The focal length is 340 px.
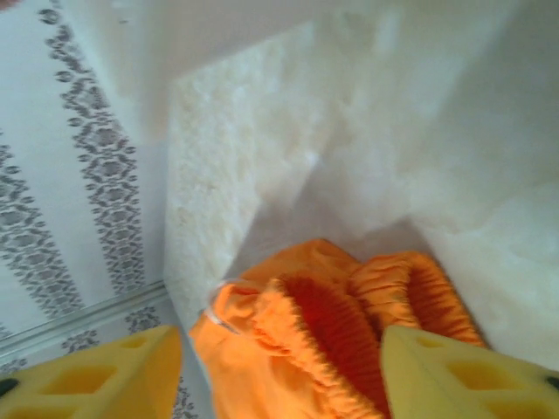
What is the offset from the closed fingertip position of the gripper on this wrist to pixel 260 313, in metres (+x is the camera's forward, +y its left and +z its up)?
(0.067, 0.009, -0.012)

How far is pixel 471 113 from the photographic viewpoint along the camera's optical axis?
0.395ft

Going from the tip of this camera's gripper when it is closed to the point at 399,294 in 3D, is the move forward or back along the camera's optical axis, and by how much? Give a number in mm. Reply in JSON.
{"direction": "forward", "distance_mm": 46}

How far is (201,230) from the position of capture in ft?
1.418

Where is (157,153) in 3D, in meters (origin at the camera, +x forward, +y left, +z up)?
(0.489, 0.174, 0.086)

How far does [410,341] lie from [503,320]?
7.8 cm

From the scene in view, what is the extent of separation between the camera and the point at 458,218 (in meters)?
0.136

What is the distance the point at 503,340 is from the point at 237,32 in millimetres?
231

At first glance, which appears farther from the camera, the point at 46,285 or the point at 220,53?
the point at 46,285

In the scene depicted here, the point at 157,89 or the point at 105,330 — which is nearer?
the point at 157,89

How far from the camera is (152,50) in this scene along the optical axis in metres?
0.361

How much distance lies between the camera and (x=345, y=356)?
0.142 m

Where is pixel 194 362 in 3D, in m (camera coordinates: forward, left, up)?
(0.788, 0.197, -0.345)

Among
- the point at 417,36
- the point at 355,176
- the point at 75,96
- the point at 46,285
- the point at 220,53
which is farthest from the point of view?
the point at 46,285

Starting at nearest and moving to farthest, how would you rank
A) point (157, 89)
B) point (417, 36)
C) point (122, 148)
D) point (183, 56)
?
point (417, 36), point (183, 56), point (157, 89), point (122, 148)

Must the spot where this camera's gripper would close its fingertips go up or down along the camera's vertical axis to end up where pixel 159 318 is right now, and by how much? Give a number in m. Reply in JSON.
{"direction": "down", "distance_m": 0.218}

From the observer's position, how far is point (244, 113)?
256mm

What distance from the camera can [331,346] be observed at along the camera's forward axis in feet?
0.474

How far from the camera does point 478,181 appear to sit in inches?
4.92

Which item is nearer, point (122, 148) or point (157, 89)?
point (157, 89)

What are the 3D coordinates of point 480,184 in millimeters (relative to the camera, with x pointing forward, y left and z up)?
(125, -74, 10)

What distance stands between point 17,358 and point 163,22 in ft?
2.443

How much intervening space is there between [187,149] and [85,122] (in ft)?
0.411

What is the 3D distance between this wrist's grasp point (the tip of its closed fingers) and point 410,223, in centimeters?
9.2

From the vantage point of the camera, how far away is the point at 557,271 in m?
0.112

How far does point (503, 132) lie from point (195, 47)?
26.3 cm

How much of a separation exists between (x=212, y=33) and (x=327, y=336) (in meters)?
0.234
